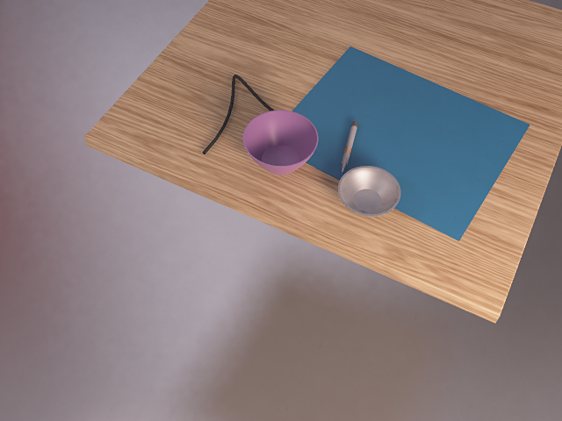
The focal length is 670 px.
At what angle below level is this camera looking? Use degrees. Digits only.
55

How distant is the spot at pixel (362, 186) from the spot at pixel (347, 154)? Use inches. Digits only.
3

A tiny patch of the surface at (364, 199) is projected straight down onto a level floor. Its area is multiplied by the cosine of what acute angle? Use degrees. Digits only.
0

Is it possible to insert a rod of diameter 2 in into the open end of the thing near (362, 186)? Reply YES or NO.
YES.

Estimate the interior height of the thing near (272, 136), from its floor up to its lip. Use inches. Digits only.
2

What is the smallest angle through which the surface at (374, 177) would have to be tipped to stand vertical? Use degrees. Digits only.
43

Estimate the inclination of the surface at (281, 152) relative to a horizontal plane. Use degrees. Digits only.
0

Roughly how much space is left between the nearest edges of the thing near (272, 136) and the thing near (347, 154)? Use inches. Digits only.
2

